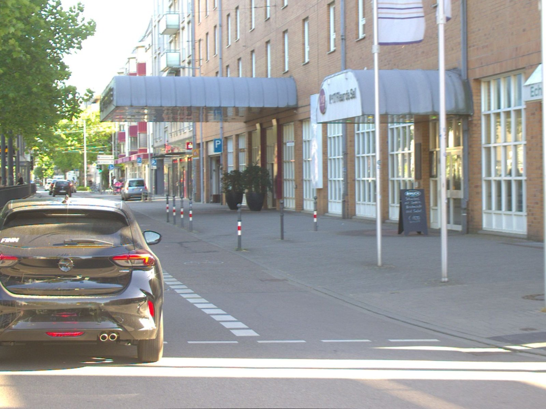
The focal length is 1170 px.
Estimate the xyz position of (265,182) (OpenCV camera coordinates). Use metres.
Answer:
(-0.32, -0.98, 51.33)

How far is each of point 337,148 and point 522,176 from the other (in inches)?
684

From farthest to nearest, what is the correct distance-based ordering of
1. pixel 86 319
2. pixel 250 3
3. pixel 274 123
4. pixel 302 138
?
1. pixel 250 3
2. pixel 274 123
3. pixel 302 138
4. pixel 86 319

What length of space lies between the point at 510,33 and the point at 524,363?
17.3 m

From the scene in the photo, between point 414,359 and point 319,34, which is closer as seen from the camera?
point 414,359

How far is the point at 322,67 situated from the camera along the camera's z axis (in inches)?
1780

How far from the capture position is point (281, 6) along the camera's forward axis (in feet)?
178

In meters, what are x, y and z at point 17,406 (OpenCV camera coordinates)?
(-1.79, 1.40, 8.17)

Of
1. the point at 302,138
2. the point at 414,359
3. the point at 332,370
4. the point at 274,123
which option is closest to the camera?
the point at 332,370

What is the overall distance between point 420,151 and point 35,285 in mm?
25899

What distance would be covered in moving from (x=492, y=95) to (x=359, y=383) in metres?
20.1

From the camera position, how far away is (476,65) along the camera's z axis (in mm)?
28776

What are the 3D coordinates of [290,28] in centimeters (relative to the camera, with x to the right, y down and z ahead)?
(75, -769, 5140)

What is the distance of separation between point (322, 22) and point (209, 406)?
37.8 m

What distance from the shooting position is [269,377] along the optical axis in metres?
9.56

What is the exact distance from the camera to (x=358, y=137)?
40127mm

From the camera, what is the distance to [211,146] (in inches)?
3086

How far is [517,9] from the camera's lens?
1042 inches

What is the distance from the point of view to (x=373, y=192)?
3935 cm

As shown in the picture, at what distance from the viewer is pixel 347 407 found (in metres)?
8.26

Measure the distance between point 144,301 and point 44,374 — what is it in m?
1.03

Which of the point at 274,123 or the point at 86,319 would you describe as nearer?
the point at 86,319
